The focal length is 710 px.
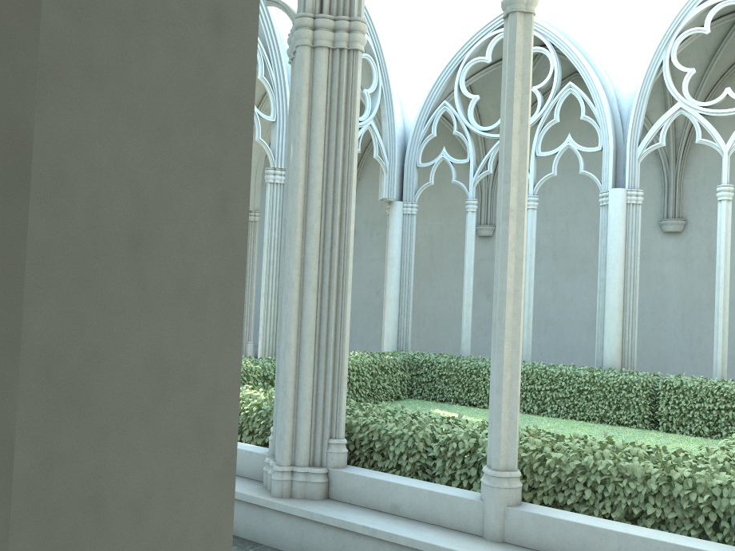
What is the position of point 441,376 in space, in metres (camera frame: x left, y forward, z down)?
(-1.41, 13.42, 1.92)

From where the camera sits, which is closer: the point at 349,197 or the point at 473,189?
the point at 349,197

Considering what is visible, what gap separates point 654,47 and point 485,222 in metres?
6.98

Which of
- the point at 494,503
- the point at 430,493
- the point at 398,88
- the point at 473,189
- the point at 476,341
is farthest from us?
the point at 476,341

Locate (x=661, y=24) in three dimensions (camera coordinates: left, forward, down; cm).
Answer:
(-572, 1390, -490)

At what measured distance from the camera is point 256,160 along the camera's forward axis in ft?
58.1

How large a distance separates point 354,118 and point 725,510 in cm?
368

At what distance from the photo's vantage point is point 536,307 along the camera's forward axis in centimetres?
1777

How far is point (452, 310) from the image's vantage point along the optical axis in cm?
1914

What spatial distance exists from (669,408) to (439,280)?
913 centimetres

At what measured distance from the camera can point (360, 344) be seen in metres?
20.8

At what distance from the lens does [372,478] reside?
5133mm

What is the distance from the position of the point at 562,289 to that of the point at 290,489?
13303 millimetres

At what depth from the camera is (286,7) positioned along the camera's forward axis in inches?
238

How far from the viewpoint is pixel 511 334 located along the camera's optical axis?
4.63 m

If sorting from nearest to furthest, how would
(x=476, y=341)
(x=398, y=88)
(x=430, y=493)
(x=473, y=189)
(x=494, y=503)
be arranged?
(x=494, y=503), (x=430, y=493), (x=473, y=189), (x=398, y=88), (x=476, y=341)

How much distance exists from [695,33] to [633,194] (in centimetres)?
289

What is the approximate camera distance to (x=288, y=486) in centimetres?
532

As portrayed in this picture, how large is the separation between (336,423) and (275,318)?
6.57m

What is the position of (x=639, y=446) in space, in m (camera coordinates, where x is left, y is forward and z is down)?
(-1.97, 5.14, 1.24)

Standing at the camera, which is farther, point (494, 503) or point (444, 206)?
point (444, 206)

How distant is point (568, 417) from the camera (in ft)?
38.7

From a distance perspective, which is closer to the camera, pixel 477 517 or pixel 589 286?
pixel 477 517
